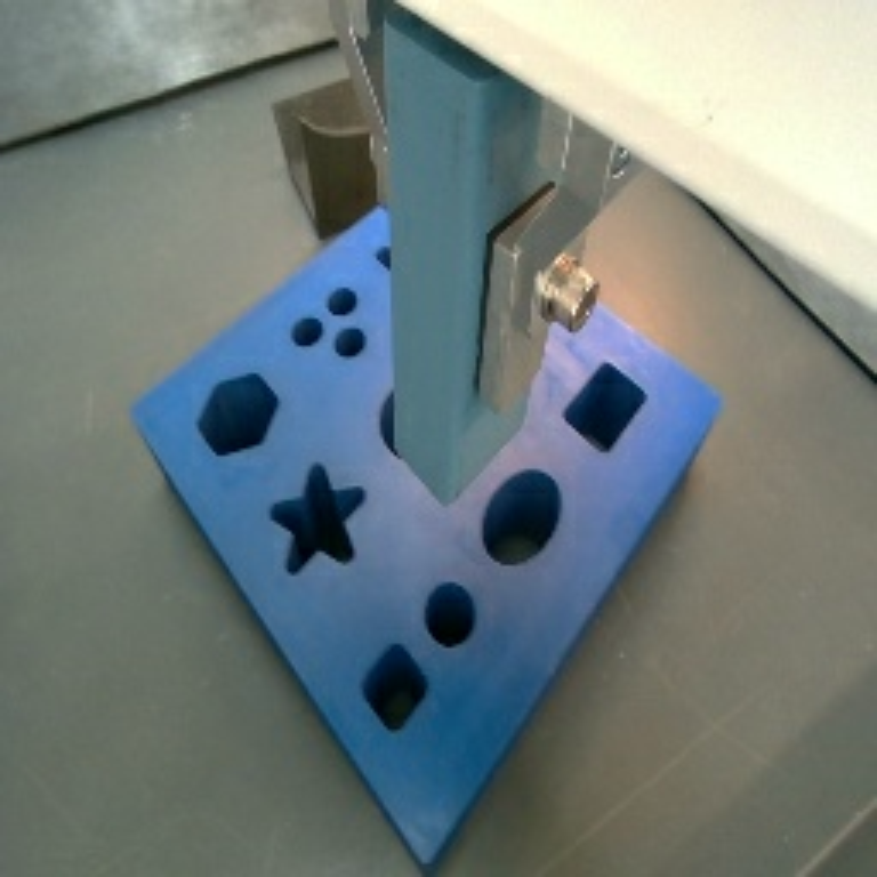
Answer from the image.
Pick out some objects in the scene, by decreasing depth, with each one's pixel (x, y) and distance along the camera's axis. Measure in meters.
- brown metal block: [323, 131], 0.382 m
- blue shape sorter board: [426, 635], 0.231 m

